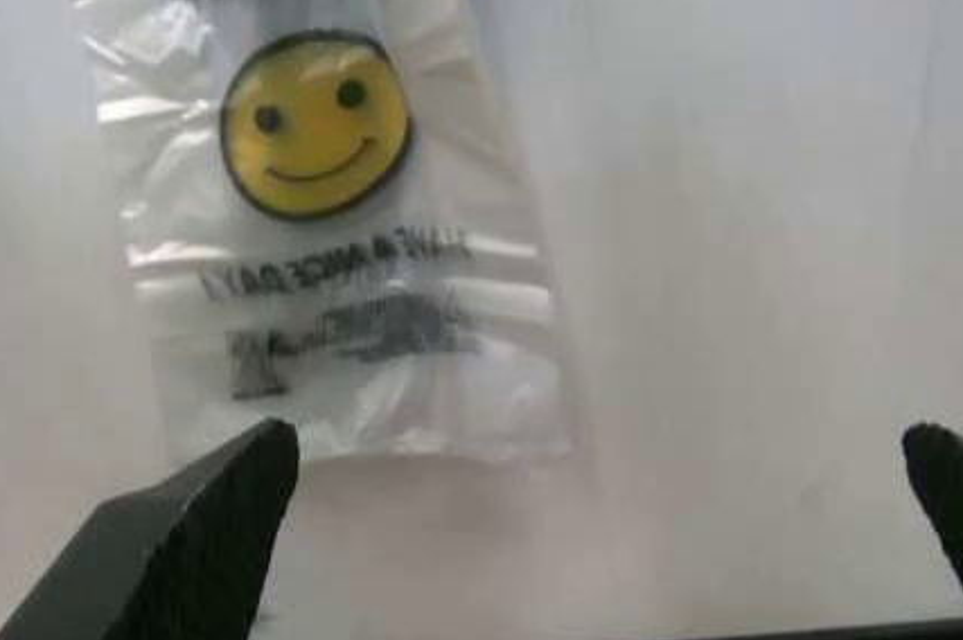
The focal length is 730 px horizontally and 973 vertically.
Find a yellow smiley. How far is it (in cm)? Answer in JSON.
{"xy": [316, 113], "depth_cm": 46.8}
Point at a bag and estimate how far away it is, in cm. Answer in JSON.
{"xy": [328, 210], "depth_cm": 49.2}
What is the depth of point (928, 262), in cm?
50.2
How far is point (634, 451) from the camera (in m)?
0.571
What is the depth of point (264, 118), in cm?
46.4
